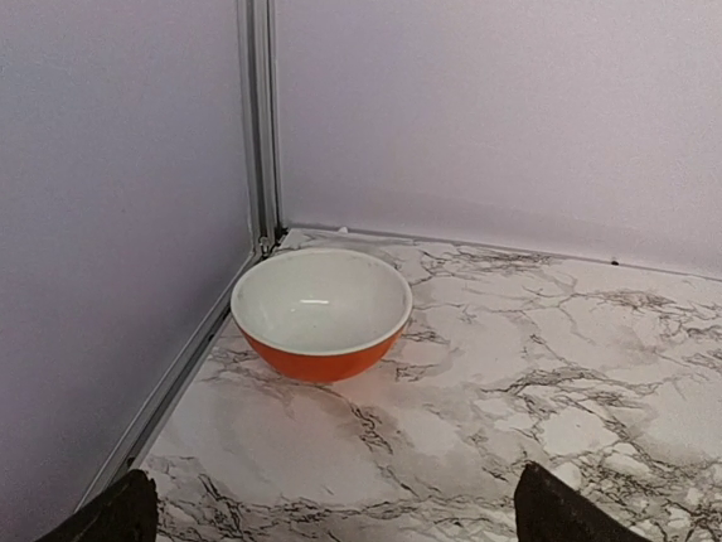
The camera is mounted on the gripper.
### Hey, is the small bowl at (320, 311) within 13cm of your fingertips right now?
no

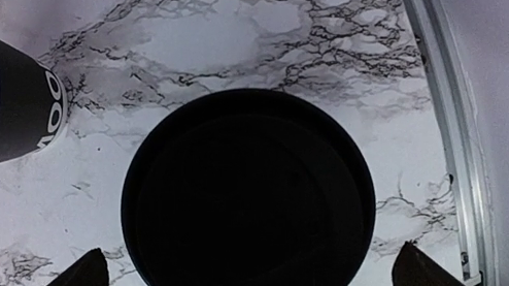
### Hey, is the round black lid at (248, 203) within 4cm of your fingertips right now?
yes

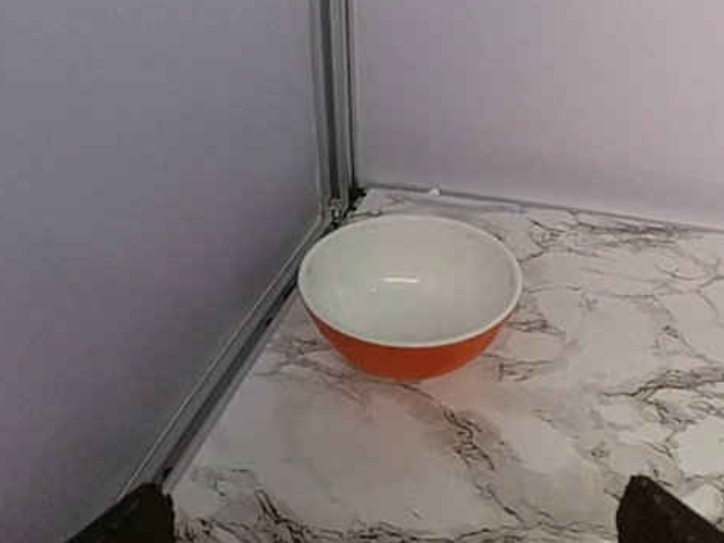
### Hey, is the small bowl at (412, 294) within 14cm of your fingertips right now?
no

